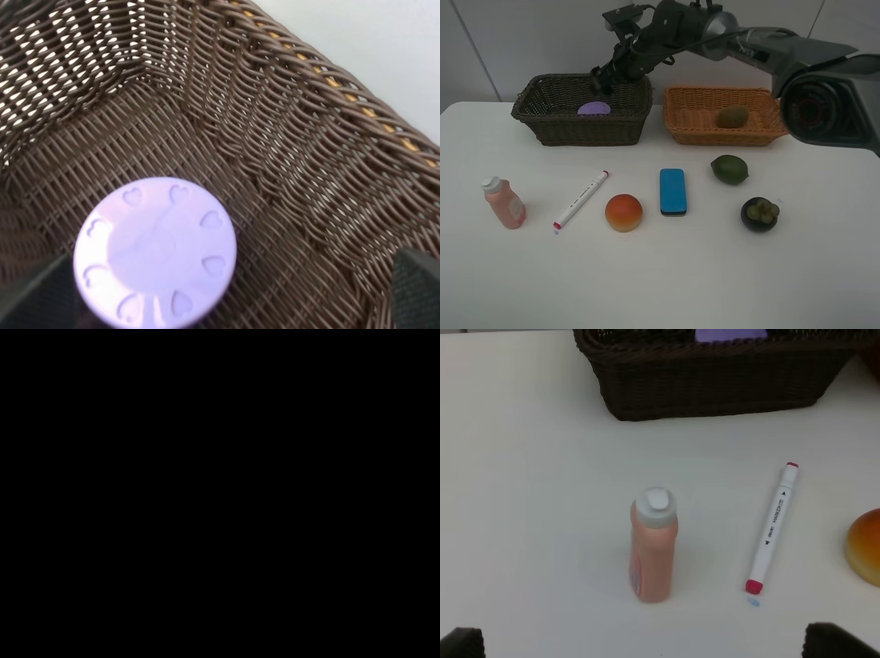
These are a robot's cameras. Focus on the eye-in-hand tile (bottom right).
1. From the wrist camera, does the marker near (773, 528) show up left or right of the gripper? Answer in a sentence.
To reach the marker near (773, 528), the hand has to go right.
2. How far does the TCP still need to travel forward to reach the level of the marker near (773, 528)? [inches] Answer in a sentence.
The gripper's remaining advance to be level with the marker near (773, 528) is 10.2 in.
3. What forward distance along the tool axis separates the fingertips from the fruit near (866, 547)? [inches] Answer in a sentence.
Along the gripper's pointing direction, the fruit near (866, 547) lies ahead of the fingertips by 8.5 in.
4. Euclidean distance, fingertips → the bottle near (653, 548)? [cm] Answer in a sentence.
Distance from the claw tips to the bottle near (653, 548) is estimated at 17.6 cm.
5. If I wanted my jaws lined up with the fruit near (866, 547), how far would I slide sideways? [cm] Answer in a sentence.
Centering the tool tip on the fruit near (866, 547) calls for a sideways translation of 21.1 cm right.
